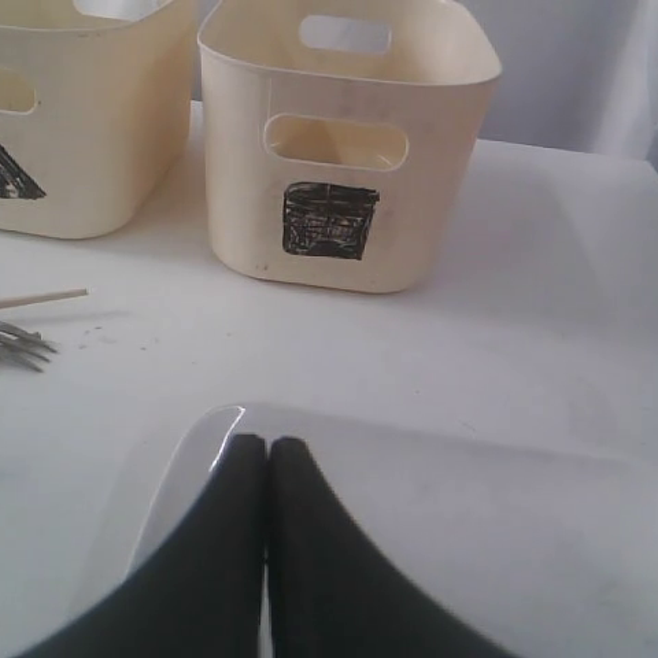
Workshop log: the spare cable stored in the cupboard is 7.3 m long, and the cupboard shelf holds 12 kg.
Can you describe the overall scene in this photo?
A dark gripper reaches in from the bottom over a white tabletop, with a clear or whitish item with a rounded corner beneath it. Two cream-coloured containers with black scribbled patches stand toward the back. At the left edge, part of a fork and a thin light-brown stick are visible.
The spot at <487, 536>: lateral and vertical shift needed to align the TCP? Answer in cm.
10.3 cm to the right and 13.9 cm down.
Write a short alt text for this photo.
Two cream containers on a white table
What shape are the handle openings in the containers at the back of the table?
They are elongated ovals with rounded ends.
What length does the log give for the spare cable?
The log gives the spare cable's length as 7.3 m.
